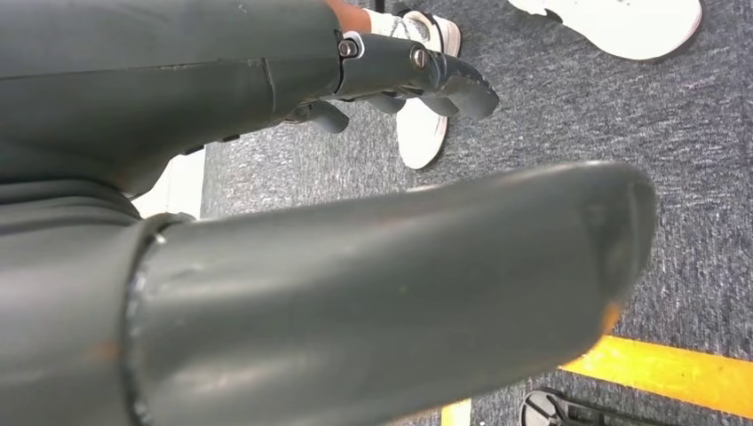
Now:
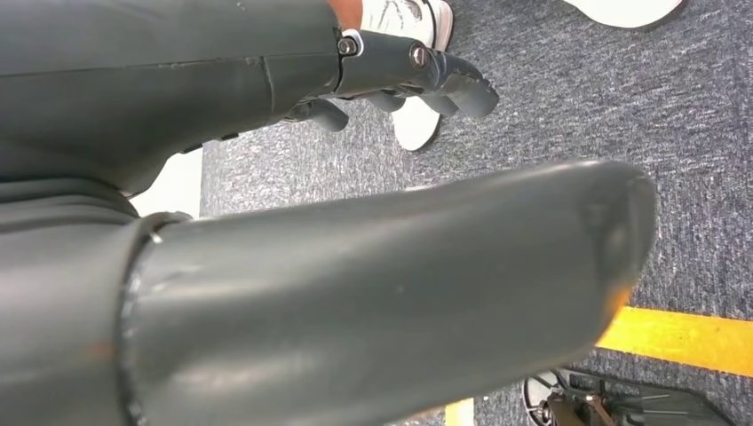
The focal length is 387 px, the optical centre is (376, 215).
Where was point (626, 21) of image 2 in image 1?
[634, 53]
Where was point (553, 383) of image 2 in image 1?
[551, 414]
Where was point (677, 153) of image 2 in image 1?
[682, 188]
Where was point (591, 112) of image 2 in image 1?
[597, 140]
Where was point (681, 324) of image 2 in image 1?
[683, 360]
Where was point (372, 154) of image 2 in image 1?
[375, 170]
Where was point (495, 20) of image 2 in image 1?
[502, 44]
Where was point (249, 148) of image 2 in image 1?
[252, 156]
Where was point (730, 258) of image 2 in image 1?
[734, 297]
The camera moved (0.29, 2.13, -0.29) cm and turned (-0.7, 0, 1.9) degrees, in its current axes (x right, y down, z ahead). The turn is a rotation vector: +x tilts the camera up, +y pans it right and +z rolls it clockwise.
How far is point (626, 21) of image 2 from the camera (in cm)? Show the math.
Match in image 1: (634, 53)
Lens distortion: small
With the camera's turn undone = (634, 53) rotated by (0.7, 0, -1.9) degrees = (630, 39)
Disparity in y = 39 - 21 = 18 px
Pixels from centre = 39 - 215 = -176 px
Depth = (focal length × move down - pixels from centre × move ahead) / disparity = (387 × 2.13 - (-176) × (-0.29)) / 18 = (824.31 - 51.04) / 18 = 773.27 / 18 = 43.0 cm
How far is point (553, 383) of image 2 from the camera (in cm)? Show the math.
Match in image 1: (551, 414)
Lens distortion: small
With the camera's turn undone = (551, 414) rotated by (0.7, 0, -1.9) degrees = (556, 402)
Disparity in y = 402 - 383 = 19 px
Pixels from centre = 402 - 215 = 187 px
Depth = (focal length × move down - pixels from centre × move ahead) / disparity = (387 × 2.13 - 187 × (-0.29)) / 19 = (824.31 - (-54.23)) / 19 = 878.54 / 19 = 46.2 cm
